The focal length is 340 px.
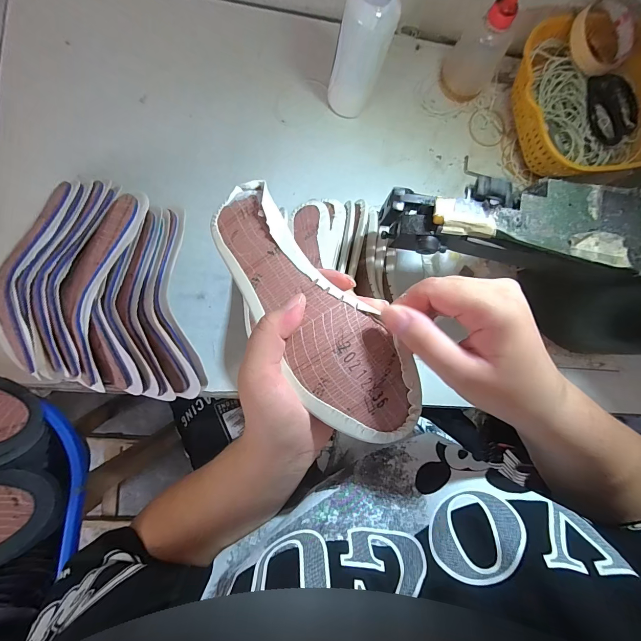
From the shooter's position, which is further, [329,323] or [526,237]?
[526,237]

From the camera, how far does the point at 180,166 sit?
44.7 centimetres

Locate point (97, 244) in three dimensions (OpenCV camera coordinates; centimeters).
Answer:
(-24.0, -8.2, 38.8)

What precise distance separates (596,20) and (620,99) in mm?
101

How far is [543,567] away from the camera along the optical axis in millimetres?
169

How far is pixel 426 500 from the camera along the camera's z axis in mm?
235

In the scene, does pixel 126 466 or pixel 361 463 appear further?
pixel 126 466

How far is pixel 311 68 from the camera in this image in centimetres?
47.8

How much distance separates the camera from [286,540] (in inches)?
8.77

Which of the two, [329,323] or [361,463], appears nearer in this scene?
[329,323]

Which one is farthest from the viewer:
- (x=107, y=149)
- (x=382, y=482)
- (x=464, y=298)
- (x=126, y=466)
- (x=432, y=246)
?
(x=126, y=466)

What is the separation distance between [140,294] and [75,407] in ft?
3.18

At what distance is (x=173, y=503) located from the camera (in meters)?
0.28

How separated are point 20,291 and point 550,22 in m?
0.68

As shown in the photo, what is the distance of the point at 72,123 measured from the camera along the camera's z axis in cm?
44.7

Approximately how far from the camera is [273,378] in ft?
0.66

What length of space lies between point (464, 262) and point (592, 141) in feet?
0.76

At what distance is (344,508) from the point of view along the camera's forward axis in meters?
0.24

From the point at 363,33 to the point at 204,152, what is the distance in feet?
0.75

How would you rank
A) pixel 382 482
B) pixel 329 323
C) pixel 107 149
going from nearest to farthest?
pixel 329 323, pixel 382 482, pixel 107 149

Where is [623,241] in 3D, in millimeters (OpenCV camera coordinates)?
(277, -72, 292)

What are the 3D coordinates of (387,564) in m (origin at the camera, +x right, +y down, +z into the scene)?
(0.044, 0.158, 0.215)

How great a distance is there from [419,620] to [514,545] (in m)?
0.07
